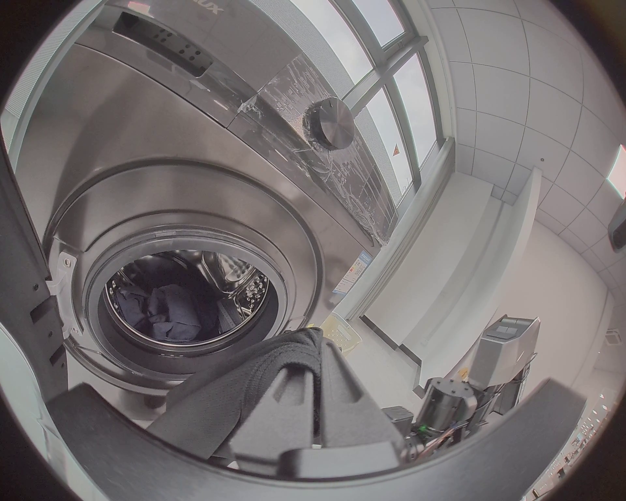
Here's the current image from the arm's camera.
Measured from the camera, the farther of point (171,220) and point (408,360) is point (408,360).
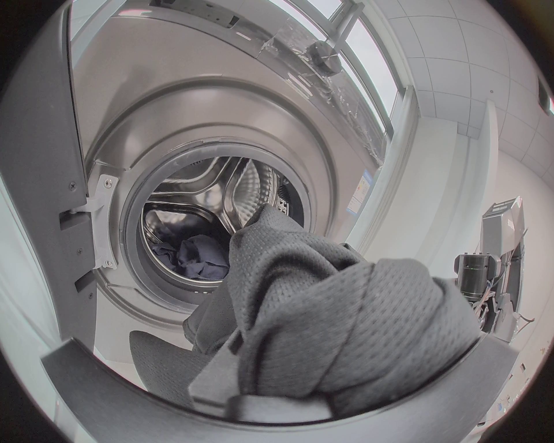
Measured from the camera, the farther of point (295,209) and point (389,156) is point (389,156).
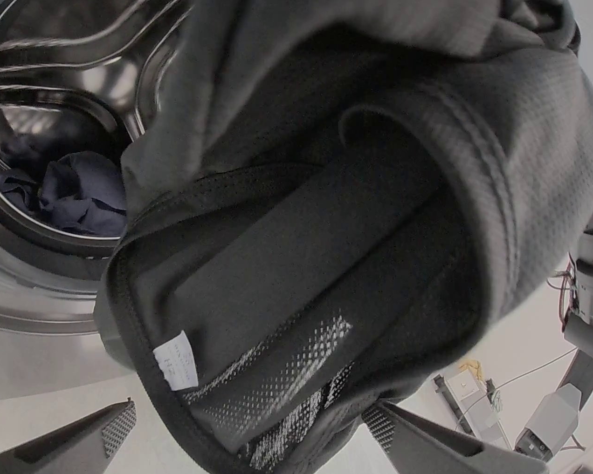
Measured from the camera, the farther of point (145,433) and point (130,386) is point (130,386).
